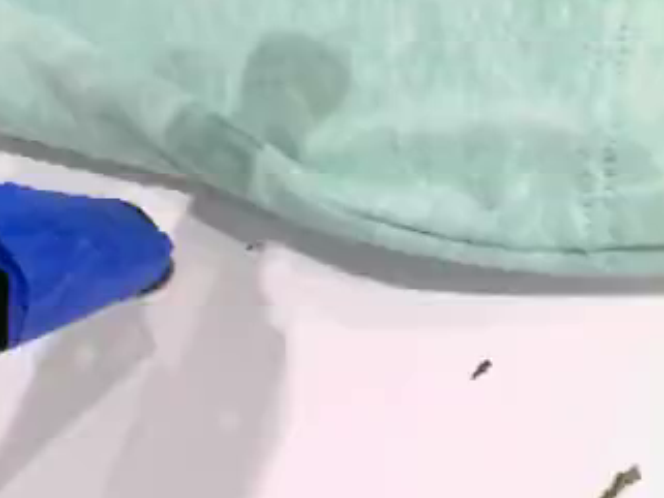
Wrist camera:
Compute the depth of the surface at (x=526, y=238) in camera coordinates. (in millimetres)
=> 138 millimeters
i need the depth for the surface at (x=263, y=331)
(in millimetres)
=> 149 millimeters
Using depth, how far is the surface at (x=526, y=238) from the surface at (x=65, y=468) in millimetres?
=> 88 millimeters
How much distance separates the camera from the surface at (x=383, y=166) in millimetres?
=> 148 millimeters
I'd like the distance from the camera to the surface at (x=420, y=17). (in millimetres)
=> 158 millimeters
Is the surface at (x=65, y=468) less than 80 millimeters from the camera?
=> nope
